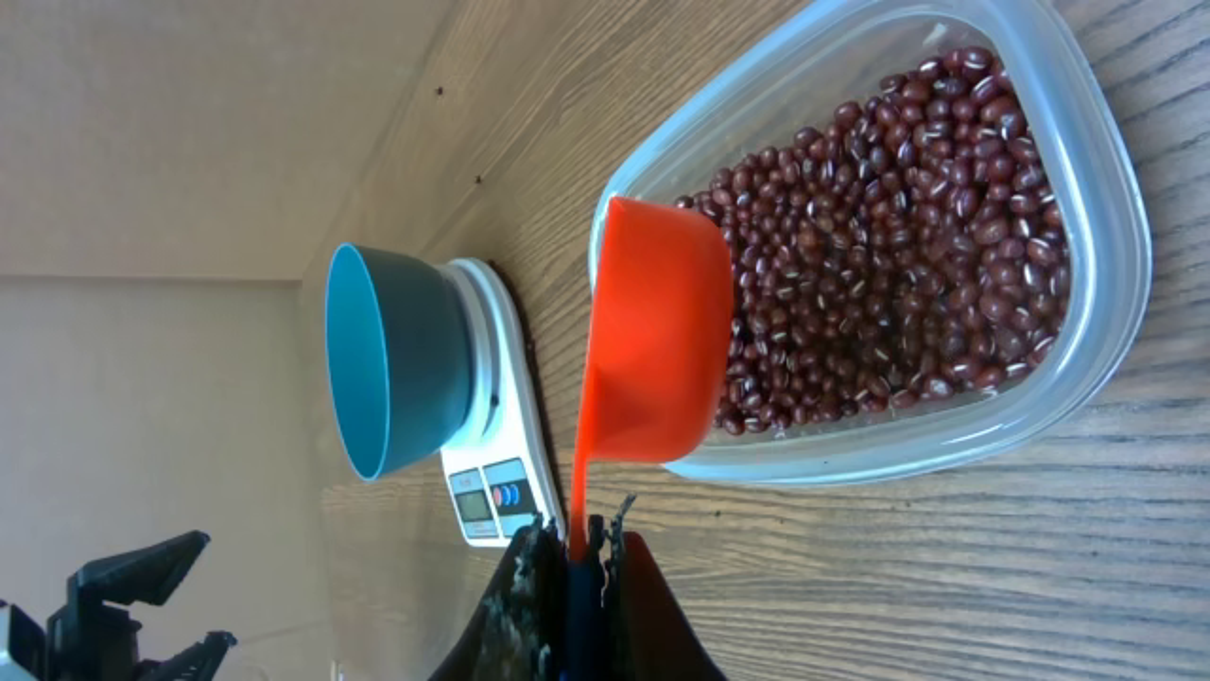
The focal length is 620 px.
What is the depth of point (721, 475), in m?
0.19
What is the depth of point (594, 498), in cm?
38.1
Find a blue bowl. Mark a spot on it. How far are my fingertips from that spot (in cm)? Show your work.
Where the fingertips would meet: pixel (599, 563), depth ≈ 9.5 cm
Blue bowl: pixel (397, 337), depth ≈ 36.8 cm
Forward = object depth - fingertip depth = 36.8 - 9.5 = 27.3 cm
Right of the fingertips ≈ -12.1 cm
Down from the fingertips ≈ -3.5 cm
Straight-line distance = sqrt(forward^2 + right^2 + down^2) = sqrt(27.3^2 + (-12.1)^2 + (-3.5)^2) = 30.1 cm
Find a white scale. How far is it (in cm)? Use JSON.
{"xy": [494, 454], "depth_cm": 44.3}
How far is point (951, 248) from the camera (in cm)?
16.5
